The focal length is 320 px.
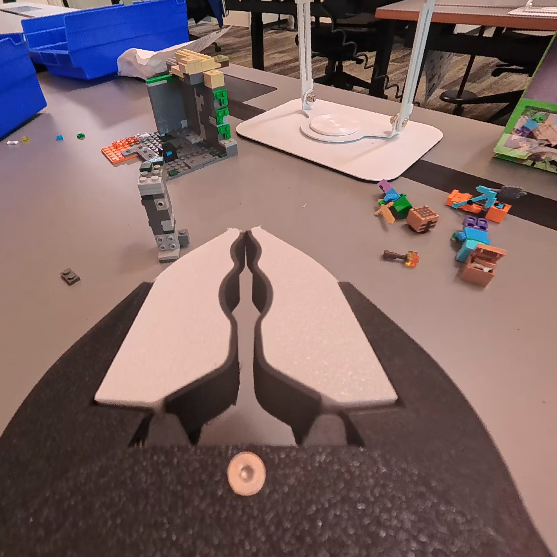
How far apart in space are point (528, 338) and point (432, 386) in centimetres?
18.0

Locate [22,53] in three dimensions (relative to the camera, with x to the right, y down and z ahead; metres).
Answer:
(-0.379, -0.334, 0.402)

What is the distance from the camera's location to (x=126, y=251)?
25.3 centimetres

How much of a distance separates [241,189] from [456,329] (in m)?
0.219

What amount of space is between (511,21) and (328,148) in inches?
49.98

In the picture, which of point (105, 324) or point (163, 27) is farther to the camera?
point (163, 27)

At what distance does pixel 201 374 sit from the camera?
6.9 centimetres

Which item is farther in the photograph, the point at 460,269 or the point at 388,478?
the point at 460,269

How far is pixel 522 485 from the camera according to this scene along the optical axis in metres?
0.160

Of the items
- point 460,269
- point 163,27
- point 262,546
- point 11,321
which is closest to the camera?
point 262,546

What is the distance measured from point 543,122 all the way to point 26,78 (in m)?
0.661

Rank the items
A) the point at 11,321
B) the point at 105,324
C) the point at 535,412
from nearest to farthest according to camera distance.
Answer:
the point at 105,324, the point at 535,412, the point at 11,321

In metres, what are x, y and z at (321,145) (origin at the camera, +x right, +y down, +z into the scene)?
(0.049, -0.163, 0.376)

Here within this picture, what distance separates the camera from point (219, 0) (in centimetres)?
317.3

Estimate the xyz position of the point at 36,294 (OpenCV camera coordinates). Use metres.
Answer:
(-0.182, 0.011, 0.220)

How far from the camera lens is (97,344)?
0.240ft

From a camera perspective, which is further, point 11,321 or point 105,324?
point 11,321

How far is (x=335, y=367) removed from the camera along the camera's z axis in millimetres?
74

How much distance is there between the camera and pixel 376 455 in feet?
0.185

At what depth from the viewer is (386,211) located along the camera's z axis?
0.278 meters

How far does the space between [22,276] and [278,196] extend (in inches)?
9.10

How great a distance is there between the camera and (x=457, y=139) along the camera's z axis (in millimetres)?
392

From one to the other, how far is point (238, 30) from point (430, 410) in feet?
19.352
